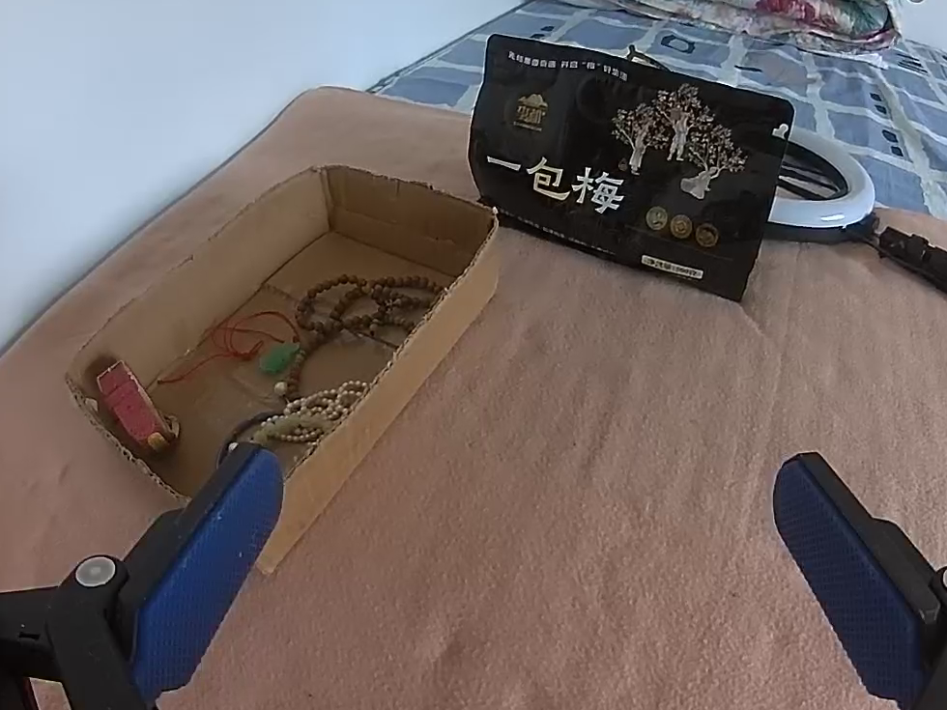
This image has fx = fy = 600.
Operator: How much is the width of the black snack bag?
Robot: Around 14.5 centimetres
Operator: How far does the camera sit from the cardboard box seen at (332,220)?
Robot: Around 46.3 centimetres
